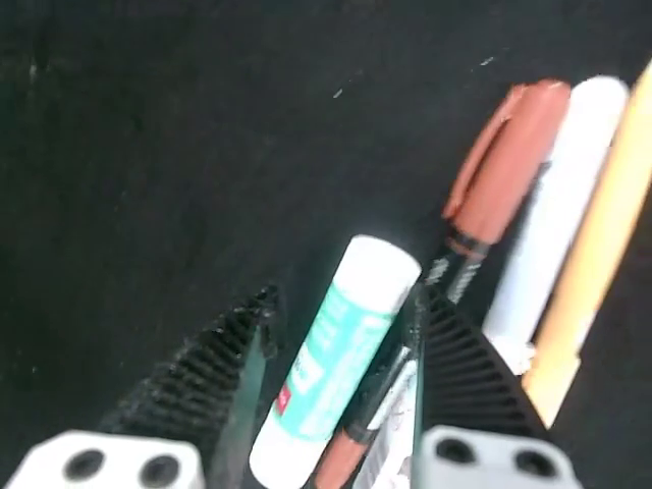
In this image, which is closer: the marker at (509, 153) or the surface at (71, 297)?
Should be the marker at (509, 153).

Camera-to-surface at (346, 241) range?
Around 13.0 cm.

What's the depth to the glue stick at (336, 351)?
Roughly 12.1 cm from the viewpoint.

